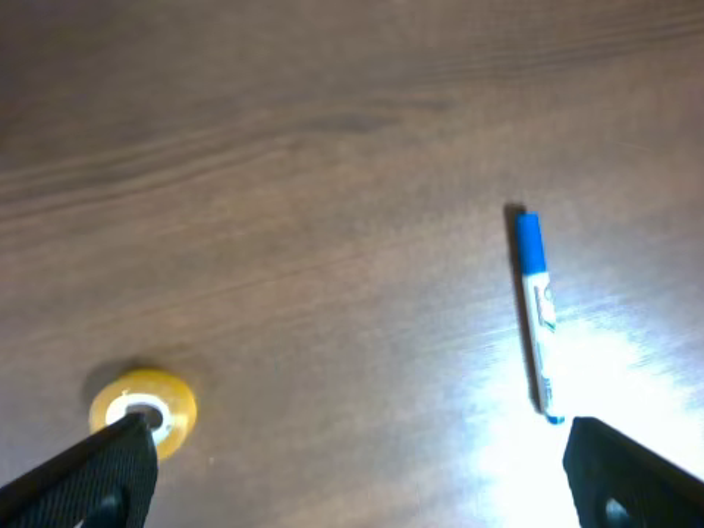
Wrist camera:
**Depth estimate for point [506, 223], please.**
About 0.304 m from the camera.

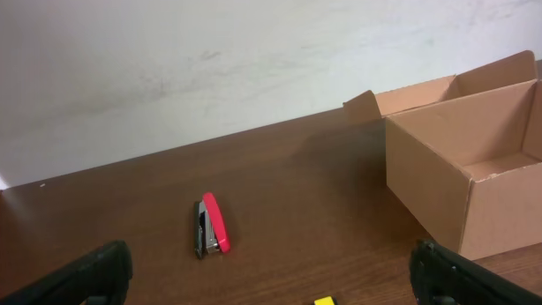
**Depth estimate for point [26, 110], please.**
About 0.570 m from the camera.

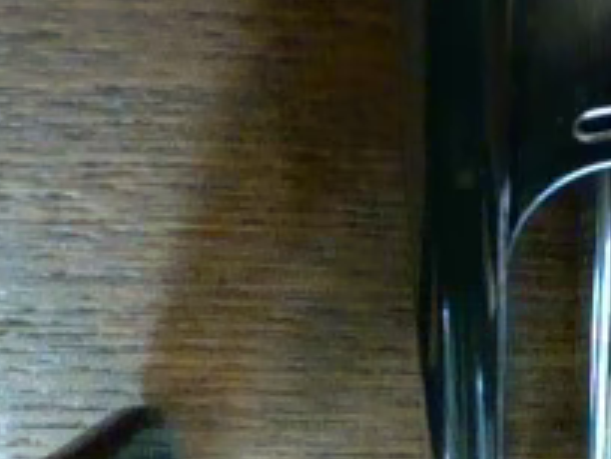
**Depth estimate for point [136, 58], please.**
About 0.088 m from the camera.

